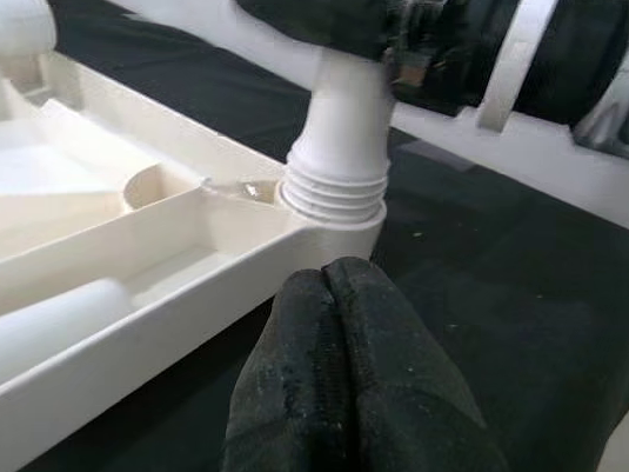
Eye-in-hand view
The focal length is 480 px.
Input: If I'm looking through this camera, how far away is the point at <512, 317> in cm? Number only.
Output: 26.7
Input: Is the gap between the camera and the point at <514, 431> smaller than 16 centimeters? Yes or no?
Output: No
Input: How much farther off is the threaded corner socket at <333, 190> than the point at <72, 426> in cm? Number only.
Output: 6.7
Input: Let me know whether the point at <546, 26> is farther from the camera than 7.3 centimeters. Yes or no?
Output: Yes
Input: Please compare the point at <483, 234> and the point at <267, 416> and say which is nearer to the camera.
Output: point at <267, 416>
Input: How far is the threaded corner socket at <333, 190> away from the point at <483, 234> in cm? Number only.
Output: 15.8
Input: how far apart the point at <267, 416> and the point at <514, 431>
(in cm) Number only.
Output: 18.5
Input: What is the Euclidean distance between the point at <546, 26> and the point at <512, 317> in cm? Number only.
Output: 16.7
